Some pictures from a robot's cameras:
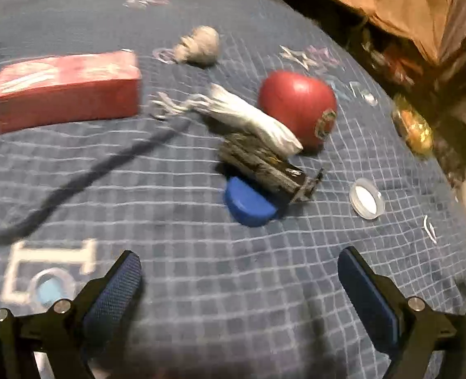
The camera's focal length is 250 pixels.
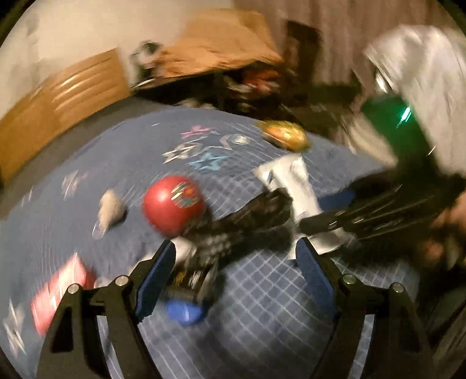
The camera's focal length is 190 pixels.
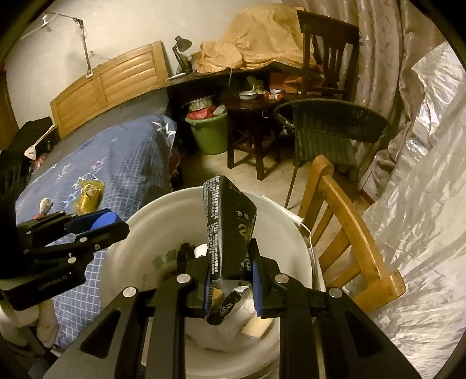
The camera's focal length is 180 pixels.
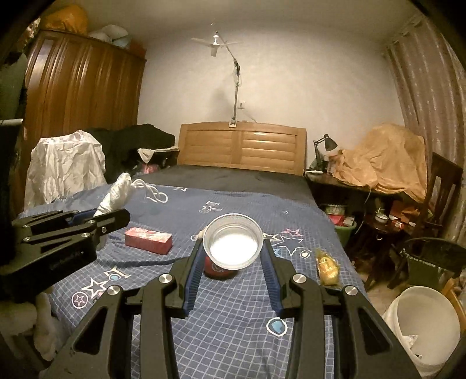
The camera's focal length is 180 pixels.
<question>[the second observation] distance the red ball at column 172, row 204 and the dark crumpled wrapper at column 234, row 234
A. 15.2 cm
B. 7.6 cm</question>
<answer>B. 7.6 cm</answer>
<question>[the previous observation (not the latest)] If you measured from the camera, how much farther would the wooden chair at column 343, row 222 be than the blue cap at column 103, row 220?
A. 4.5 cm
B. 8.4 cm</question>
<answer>B. 8.4 cm</answer>
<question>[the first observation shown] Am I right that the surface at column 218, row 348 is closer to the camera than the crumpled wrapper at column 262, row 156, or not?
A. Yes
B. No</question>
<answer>A. Yes</answer>
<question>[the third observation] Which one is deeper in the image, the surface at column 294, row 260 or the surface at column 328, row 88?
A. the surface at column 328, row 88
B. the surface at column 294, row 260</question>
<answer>A. the surface at column 328, row 88</answer>
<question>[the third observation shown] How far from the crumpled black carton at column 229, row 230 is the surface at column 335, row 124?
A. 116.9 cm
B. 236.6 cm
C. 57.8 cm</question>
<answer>C. 57.8 cm</answer>
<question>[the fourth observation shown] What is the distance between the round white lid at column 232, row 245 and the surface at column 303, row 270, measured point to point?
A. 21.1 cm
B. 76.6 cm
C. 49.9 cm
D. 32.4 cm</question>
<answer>D. 32.4 cm</answer>
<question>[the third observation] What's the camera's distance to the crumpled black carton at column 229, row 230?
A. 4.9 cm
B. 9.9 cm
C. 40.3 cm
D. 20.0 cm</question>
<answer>B. 9.9 cm</answer>
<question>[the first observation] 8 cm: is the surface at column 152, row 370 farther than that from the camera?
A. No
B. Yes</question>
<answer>B. Yes</answer>
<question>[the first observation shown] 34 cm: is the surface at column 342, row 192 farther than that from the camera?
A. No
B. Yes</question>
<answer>A. No</answer>
